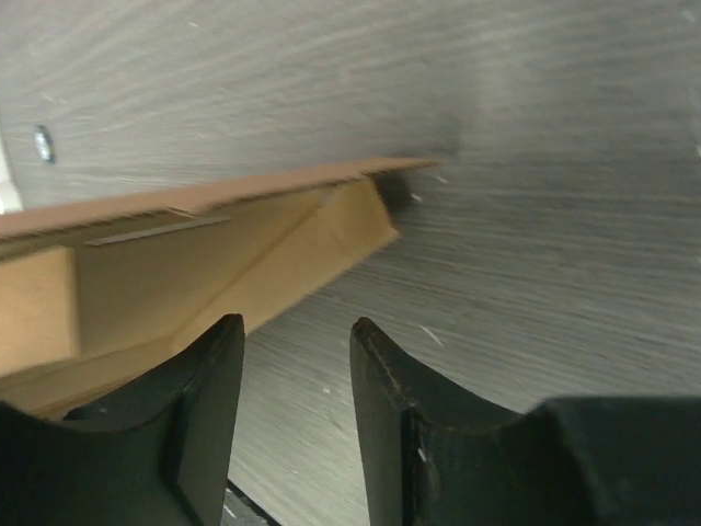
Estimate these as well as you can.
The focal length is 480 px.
> Please say whether the cardboard box at [36, 301] appears left or right of the small white scratch at [700, 150] in the photo.
Left
> For the cardboard box at [36, 301] to reach the small white scratch at [700, 150], which vertical direction in the image does it need to move?
Up
